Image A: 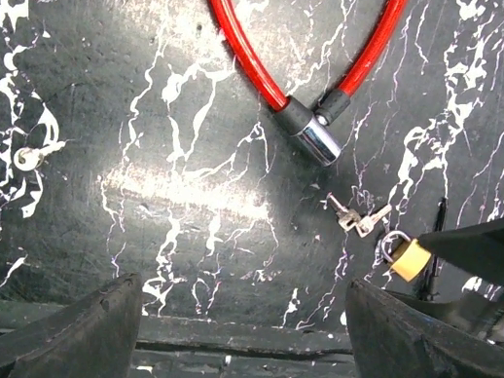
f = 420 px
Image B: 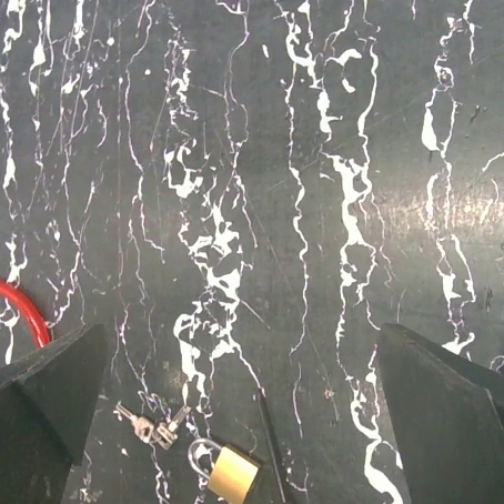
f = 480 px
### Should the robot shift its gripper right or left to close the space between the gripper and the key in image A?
right

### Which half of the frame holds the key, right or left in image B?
left

